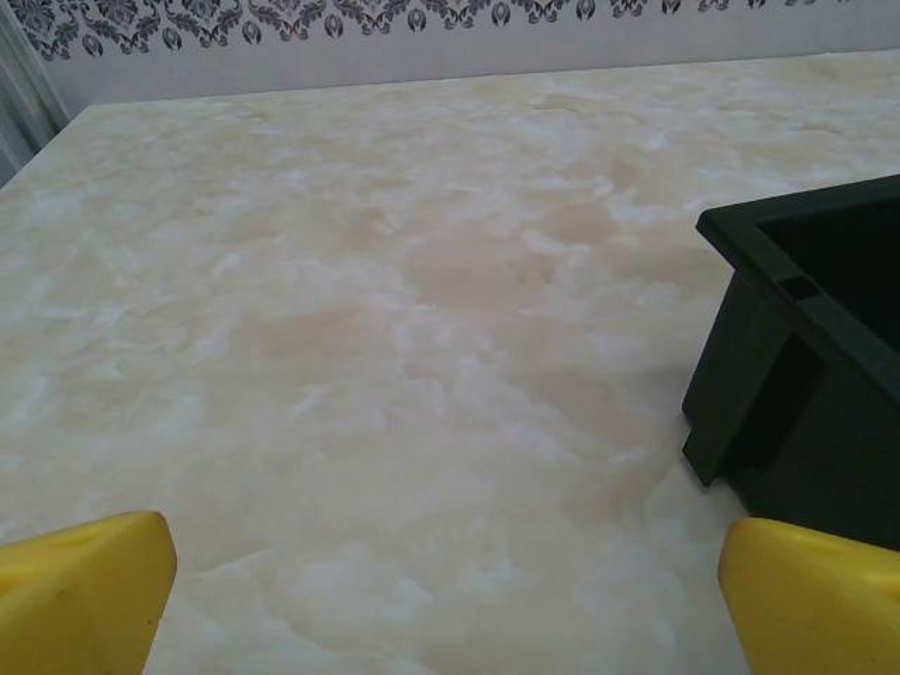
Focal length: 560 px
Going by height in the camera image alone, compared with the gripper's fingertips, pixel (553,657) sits lower.
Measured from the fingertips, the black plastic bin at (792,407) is 9.8 centimeters away.
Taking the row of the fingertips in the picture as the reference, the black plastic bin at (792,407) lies above it.
